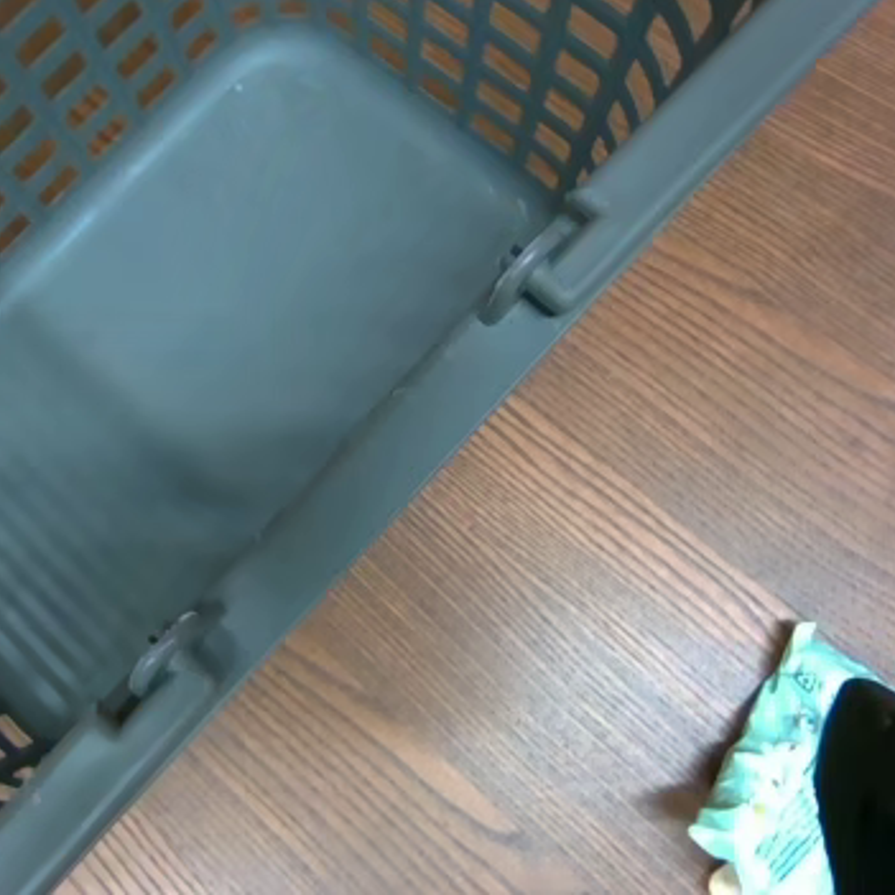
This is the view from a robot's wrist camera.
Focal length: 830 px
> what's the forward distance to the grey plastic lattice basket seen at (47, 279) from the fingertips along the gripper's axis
37.3 centimeters.
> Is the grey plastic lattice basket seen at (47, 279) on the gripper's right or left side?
Left.
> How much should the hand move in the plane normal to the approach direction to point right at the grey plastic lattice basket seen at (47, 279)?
Left 15.6 centimeters; down 4.8 centimeters.
